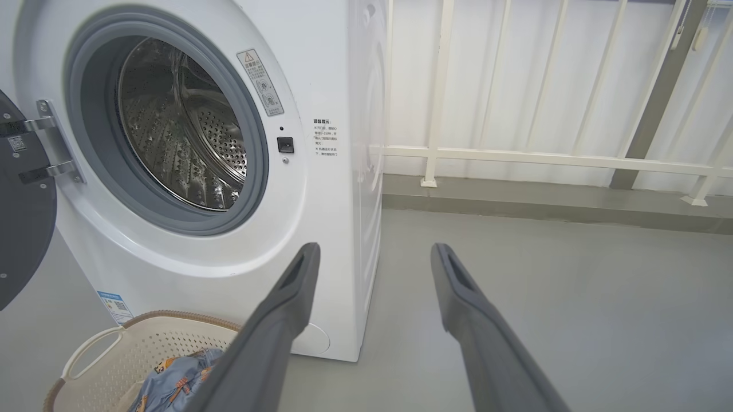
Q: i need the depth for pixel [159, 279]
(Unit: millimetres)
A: 519 millimetres
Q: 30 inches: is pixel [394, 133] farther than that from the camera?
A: yes
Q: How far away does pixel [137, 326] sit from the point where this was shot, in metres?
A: 0.51 metres
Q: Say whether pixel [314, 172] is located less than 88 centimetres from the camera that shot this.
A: yes
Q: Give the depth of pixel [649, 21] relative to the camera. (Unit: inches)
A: 35 inches
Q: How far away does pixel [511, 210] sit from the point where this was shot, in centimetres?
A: 113 centimetres
